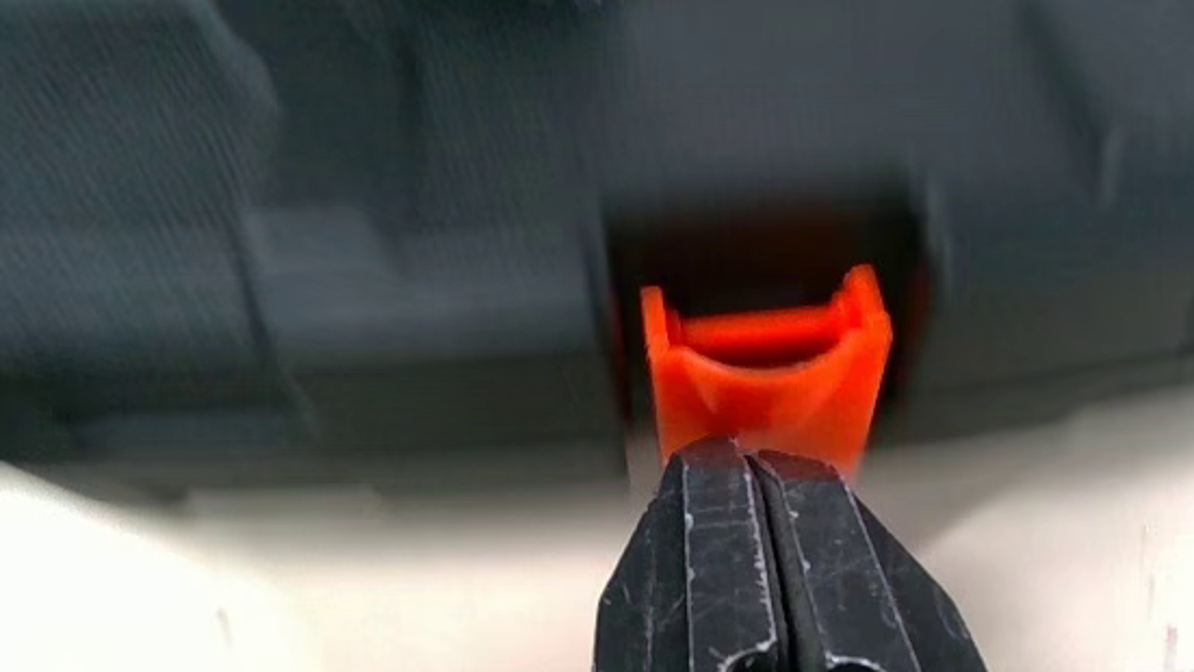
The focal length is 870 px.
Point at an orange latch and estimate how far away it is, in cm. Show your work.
Position in the image: (787, 378)
Edge pixels: (655, 388), (882, 366)
Size in pixels = √((882 - 655)² + (388 - 366)²) = 228 px
Real size ≈ 2.7 cm
Depth = focal length × real size / size in pixels = 870 × 2.7 / 228 = 10.3 cm
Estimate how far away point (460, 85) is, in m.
0.101
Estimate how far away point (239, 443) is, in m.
0.117
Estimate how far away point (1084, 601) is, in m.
0.132
